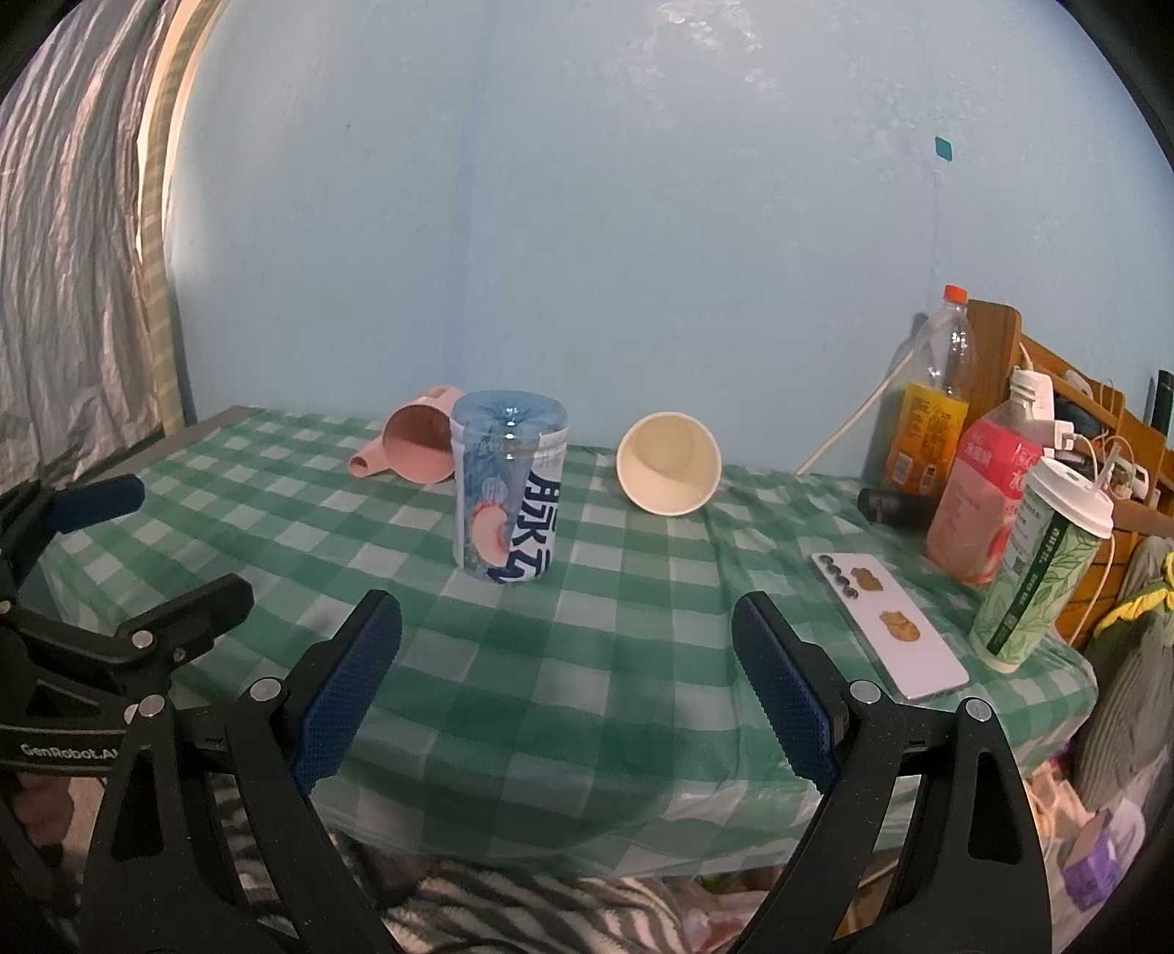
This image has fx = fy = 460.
> As the image shows it, is the orange drink bottle near (932, 412) left or right of the handle near (415, 445)?
Right.
> With an aperture of 0.05 m, is the gripper wide enough for the cream paper cup near (668, 464)? True or false?
False.
> In camera-relative terms, what left/right, up/down and forward/back movement carries the orange drink bottle near (932, 412) to the position of the white phone near (888, 632)?
Left 0.16 m; down 0.17 m; back 0.13 m.
> When the handle near (415, 445) is moved to the white phone near (888, 632), is the motion up or down in the image?
Down.
> To put the cream paper cup near (668, 464) where the white phone near (888, 632) is, should it go right or left in the photo?
Right.
> If someone slid the cream paper cup near (668, 464) over to the white phone near (888, 632), would it travel up or down in the frame?
Down.
> With the camera as the reference point, is the white phone near (888, 632) farther or closer than the cream paper cup near (668, 464)?
Closer.
